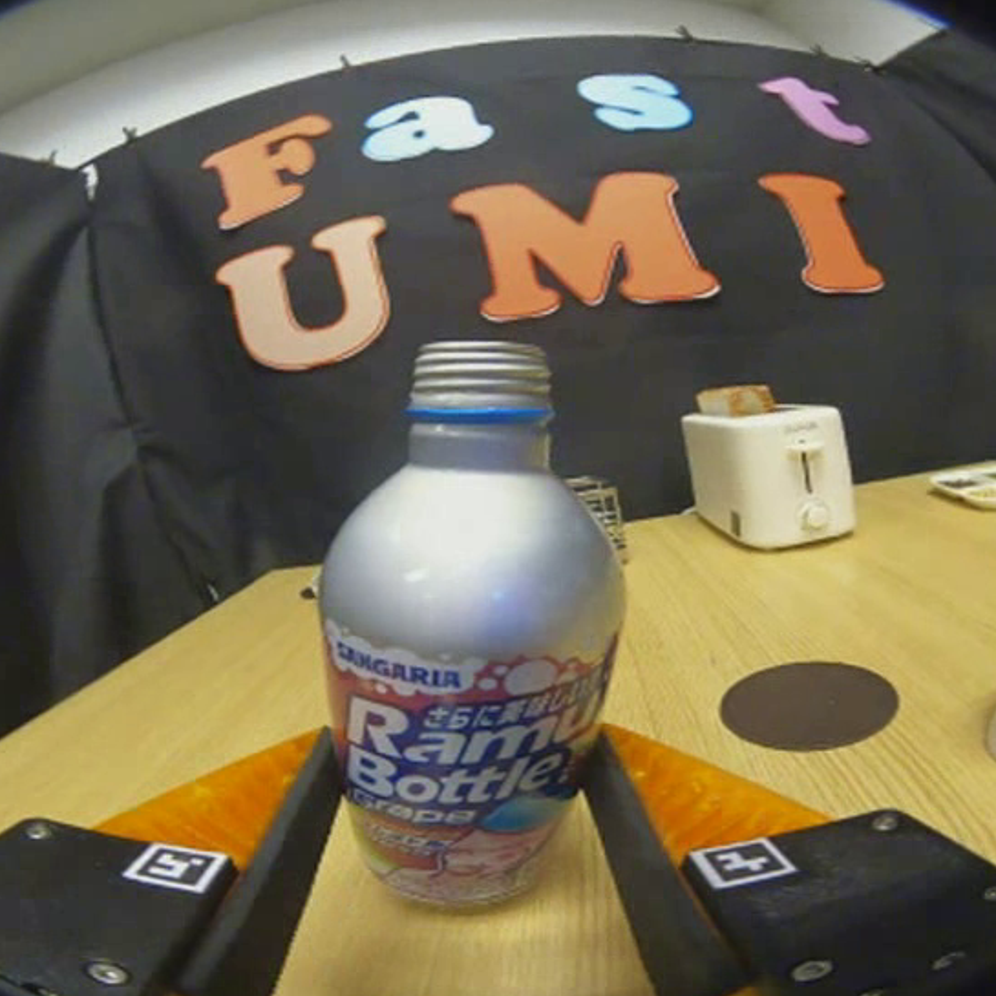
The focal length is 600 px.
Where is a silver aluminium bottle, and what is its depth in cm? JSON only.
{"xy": [470, 613], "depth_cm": 10.0}
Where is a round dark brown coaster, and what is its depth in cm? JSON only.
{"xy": [808, 704], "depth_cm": 27.7}
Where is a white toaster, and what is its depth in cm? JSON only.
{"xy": [770, 476], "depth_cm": 53.3}
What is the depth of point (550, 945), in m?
0.159
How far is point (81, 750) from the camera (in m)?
0.414
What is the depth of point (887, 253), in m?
0.701
